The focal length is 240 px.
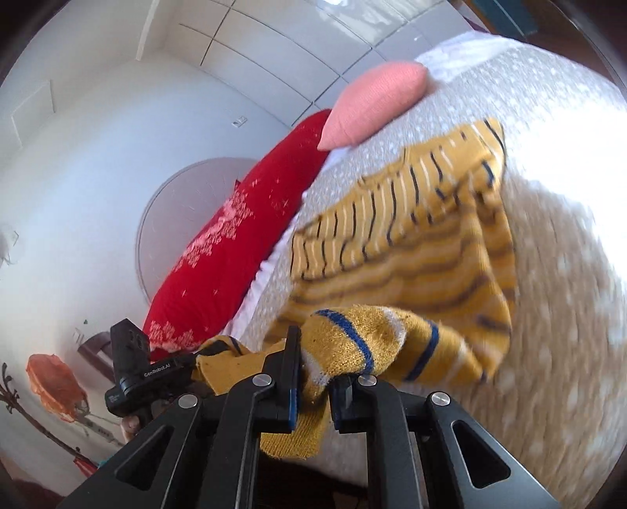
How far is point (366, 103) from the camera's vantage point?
531 mm

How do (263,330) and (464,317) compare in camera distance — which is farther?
(263,330)

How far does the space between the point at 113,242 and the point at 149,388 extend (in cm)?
144.8

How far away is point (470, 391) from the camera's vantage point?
126 millimetres

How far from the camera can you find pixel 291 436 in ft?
0.287

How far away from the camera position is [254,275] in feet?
2.463

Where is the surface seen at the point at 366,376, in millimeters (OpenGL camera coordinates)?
(21, -39, -81)

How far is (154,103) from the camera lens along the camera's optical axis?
1415 millimetres

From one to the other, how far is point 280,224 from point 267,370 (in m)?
0.707

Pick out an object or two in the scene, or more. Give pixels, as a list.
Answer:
- coat stand [40,426]

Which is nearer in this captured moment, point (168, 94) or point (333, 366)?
point (333, 366)

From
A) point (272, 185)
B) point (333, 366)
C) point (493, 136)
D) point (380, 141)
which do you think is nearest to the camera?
point (333, 366)

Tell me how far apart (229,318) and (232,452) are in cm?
73.9

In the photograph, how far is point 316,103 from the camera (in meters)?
1.945

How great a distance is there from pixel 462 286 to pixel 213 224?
71.0 centimetres

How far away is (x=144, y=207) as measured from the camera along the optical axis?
132.0cm

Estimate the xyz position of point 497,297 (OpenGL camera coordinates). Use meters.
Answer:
(0.141, -0.020, -0.138)

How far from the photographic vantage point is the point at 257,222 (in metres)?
0.727
